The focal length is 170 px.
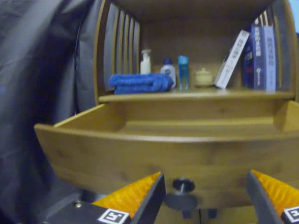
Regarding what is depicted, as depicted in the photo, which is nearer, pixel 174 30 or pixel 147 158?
pixel 147 158

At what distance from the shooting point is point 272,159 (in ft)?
0.407

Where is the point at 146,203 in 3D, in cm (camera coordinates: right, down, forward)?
(-0.7, 6.7, 9.4)

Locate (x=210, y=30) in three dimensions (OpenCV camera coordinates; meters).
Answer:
(0.250, -0.440, 0.649)

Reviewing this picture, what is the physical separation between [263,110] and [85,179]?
506 mm

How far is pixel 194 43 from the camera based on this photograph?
0.685 metres

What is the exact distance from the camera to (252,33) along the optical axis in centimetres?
43.4

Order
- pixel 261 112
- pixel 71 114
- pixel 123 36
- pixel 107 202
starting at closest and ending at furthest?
pixel 107 202
pixel 261 112
pixel 123 36
pixel 71 114

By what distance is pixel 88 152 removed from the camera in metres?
0.196

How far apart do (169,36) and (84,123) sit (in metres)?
0.596

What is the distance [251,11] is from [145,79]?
522mm

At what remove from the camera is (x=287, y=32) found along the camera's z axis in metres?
0.283

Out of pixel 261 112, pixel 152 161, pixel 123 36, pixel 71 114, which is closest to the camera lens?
pixel 152 161

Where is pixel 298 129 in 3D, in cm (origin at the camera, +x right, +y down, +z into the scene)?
(31.8, 4.7, 25.5)

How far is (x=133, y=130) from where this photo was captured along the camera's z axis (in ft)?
1.694

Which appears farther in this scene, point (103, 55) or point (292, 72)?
point (103, 55)

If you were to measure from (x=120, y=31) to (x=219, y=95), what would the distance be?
45.3 centimetres

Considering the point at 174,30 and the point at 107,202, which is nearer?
the point at 107,202

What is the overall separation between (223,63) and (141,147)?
62.2 centimetres

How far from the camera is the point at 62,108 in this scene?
790mm

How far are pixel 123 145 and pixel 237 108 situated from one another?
402 millimetres

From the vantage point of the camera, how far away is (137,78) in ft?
1.639

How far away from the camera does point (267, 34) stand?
1.286 feet
